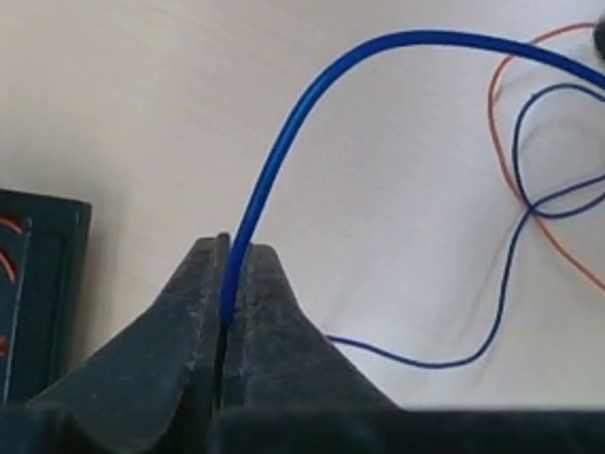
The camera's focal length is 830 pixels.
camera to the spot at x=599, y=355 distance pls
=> 0.329 metres
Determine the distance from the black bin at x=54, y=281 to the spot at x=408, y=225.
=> 0.151 metres
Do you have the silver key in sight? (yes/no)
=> no
